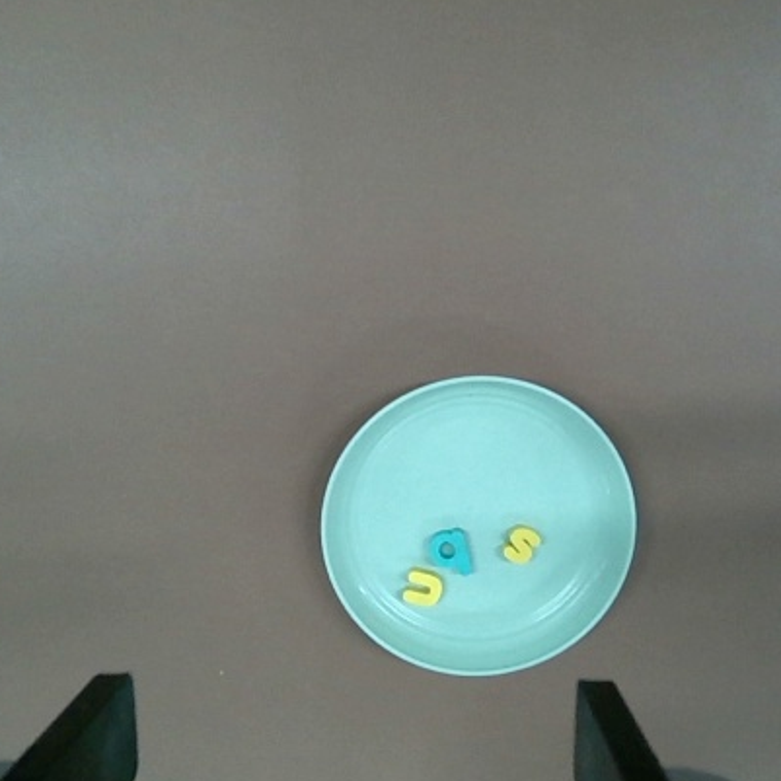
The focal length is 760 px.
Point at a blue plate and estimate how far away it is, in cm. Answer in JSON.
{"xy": [482, 456], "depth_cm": 48.8}
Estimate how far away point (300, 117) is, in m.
0.452
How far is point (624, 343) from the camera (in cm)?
47.7
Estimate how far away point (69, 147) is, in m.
0.456
